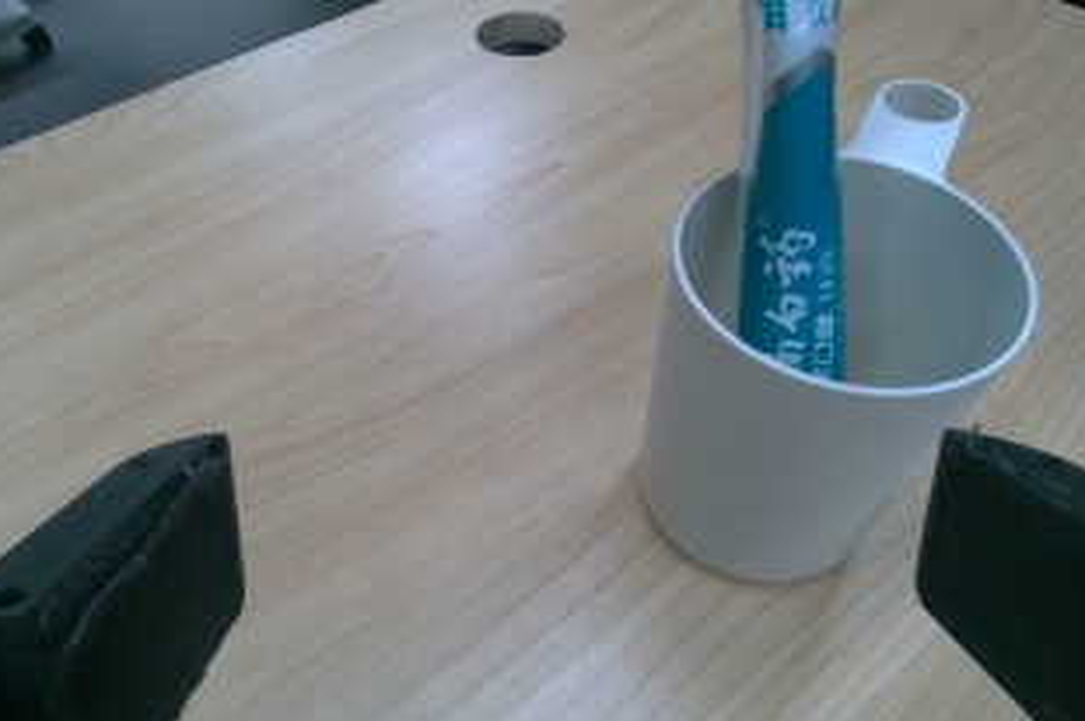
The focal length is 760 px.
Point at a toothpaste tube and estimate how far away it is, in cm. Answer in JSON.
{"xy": [792, 302], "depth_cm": 16.6}
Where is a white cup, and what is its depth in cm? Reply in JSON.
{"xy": [782, 449], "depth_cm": 16.5}
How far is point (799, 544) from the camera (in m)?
0.199
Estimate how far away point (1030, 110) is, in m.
0.359
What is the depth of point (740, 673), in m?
0.208
